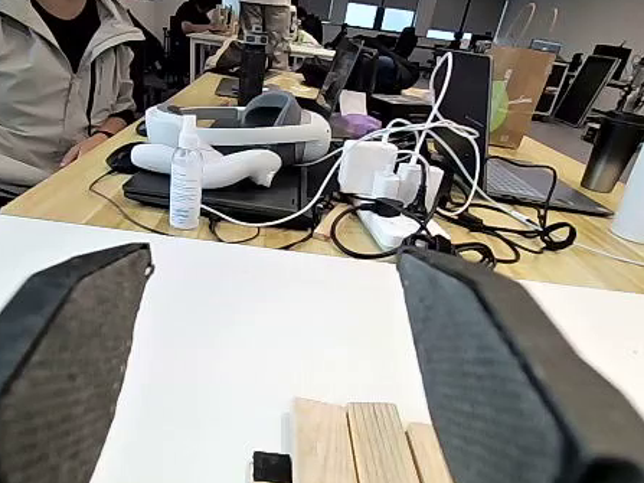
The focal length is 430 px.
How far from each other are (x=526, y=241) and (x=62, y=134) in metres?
0.90

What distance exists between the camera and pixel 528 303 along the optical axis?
0.230 feet

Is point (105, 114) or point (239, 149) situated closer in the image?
point (239, 149)

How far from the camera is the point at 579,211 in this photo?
855mm

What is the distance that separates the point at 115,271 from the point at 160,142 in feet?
1.91

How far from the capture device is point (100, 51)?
34.36 inches

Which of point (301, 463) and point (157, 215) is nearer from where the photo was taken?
point (301, 463)

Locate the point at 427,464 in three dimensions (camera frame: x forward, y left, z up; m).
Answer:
(0.262, -0.060, -0.130)

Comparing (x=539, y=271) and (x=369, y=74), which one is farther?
(x=369, y=74)

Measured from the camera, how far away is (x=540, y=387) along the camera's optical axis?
0.06 metres

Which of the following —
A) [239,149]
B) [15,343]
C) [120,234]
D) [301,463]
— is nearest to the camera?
[15,343]

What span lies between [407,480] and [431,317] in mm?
208

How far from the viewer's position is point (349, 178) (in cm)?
63.9

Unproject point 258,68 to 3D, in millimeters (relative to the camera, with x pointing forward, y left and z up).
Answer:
(1215, 179, 485)

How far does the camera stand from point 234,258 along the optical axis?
1.621 feet

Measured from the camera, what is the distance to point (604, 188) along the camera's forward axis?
38.53 inches

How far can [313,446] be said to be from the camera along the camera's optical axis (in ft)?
0.85

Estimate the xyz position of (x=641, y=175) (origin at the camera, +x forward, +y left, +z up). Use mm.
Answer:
(726, -485, 101)

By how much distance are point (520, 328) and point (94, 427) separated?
0.07m

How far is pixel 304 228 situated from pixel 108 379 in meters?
0.52

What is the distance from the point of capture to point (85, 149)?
87.6cm

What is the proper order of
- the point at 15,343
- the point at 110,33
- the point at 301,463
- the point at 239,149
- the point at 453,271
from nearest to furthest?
the point at 15,343 → the point at 453,271 → the point at 301,463 → the point at 239,149 → the point at 110,33

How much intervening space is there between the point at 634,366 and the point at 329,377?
296mm
